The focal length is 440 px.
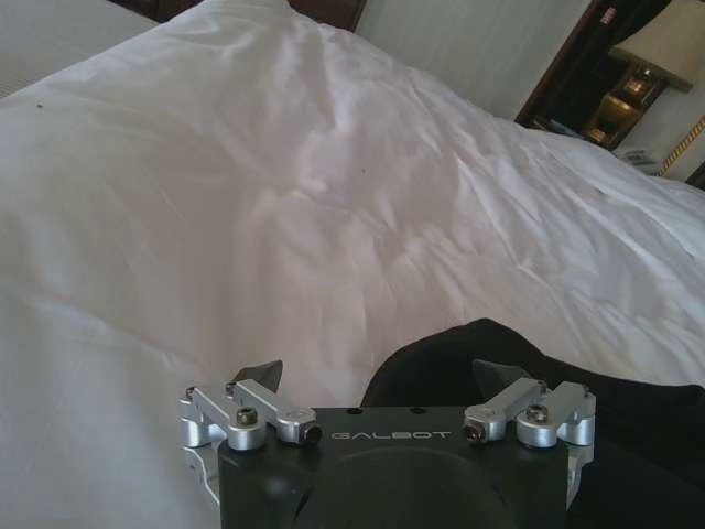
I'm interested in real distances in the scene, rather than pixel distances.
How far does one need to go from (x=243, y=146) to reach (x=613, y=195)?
3.415 ft

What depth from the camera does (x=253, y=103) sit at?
0.465 meters

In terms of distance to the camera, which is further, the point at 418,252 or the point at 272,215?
the point at 418,252

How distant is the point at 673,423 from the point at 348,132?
0.429 meters

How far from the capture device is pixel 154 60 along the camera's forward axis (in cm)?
40.3

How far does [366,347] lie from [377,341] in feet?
0.035

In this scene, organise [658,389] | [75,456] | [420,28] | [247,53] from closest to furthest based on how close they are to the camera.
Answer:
[75,456], [658,389], [247,53], [420,28]

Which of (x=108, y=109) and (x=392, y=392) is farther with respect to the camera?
(x=108, y=109)

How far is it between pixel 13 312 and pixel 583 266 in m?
0.589

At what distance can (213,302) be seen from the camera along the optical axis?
221 millimetres

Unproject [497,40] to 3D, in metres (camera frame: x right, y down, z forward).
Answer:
(1.056, -1.701, 3.187)

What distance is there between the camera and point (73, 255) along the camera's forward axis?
17.8 cm

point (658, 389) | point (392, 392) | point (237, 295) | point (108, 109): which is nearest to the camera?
point (392, 392)

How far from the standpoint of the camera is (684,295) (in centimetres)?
65.4

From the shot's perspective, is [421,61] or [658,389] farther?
[421,61]

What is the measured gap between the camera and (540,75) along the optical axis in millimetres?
3369

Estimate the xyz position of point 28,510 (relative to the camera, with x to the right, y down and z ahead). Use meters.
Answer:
(-0.091, 0.067, 0.120)

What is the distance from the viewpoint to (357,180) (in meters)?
0.451

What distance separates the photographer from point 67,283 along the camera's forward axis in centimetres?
16.9

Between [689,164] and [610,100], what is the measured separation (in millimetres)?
499

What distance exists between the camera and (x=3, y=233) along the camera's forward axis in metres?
0.165

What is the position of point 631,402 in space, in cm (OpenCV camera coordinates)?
(20.4, 9.8, 31.7)

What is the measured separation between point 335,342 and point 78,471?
0.467 feet
